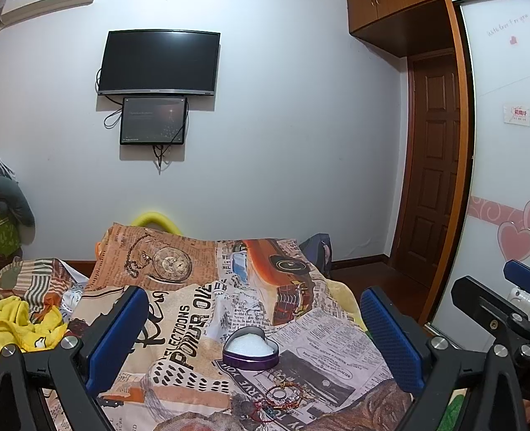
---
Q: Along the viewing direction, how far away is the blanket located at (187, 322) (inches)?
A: 19.8
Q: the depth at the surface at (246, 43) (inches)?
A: 56.5
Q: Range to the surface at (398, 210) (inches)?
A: 84.9
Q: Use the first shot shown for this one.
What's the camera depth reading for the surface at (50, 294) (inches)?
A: 27.1
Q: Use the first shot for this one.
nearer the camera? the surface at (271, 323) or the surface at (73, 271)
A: surface at (271, 323)
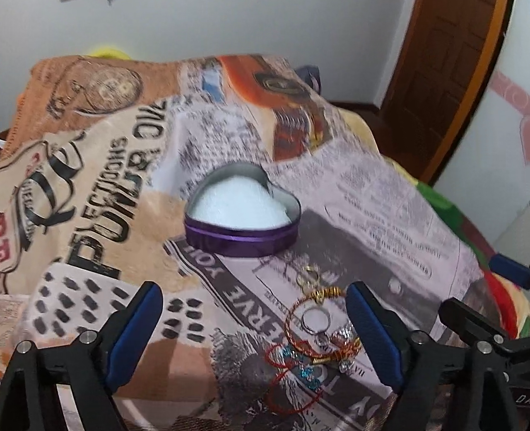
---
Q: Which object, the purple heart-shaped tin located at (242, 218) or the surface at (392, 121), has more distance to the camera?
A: surface at (392, 121)
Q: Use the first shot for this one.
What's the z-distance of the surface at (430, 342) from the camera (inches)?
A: 2.7
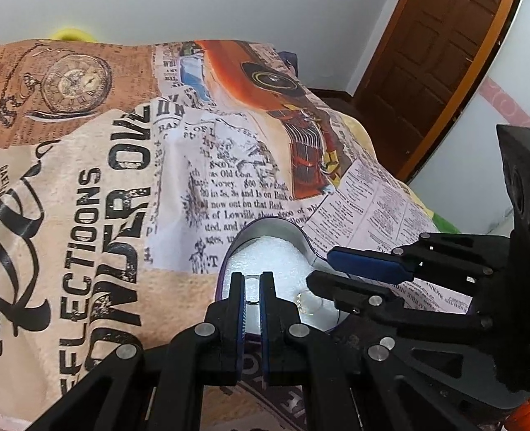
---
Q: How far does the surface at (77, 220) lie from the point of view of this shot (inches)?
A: 6.6
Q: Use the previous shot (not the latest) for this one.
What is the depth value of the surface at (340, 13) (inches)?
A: 48.6
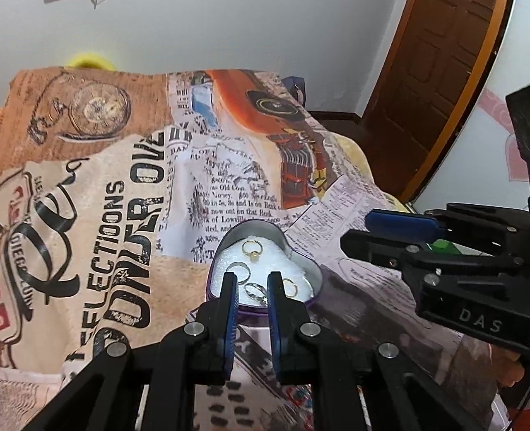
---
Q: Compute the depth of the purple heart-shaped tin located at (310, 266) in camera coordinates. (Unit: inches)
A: 9.1
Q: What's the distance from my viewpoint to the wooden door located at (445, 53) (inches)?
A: 46.0
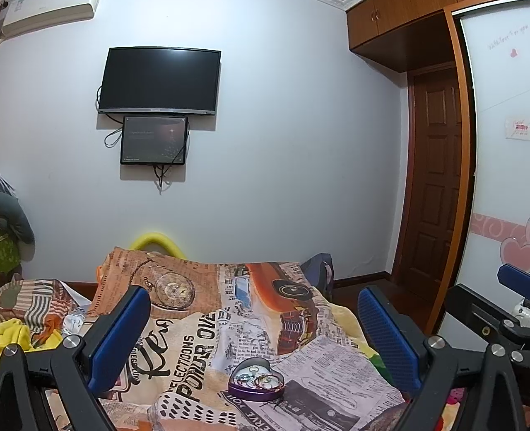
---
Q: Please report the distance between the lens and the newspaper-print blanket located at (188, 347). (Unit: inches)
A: 19.2
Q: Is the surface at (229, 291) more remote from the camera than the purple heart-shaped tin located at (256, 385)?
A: Yes
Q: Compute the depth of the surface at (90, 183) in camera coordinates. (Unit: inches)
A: 50.9
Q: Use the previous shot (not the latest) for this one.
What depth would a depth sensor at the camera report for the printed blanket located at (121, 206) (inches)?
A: 9.7
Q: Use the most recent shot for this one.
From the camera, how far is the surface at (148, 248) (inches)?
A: 58.0
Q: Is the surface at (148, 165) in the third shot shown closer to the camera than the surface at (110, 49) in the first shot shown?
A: Yes
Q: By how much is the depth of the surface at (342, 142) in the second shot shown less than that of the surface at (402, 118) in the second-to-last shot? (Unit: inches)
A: 51.2
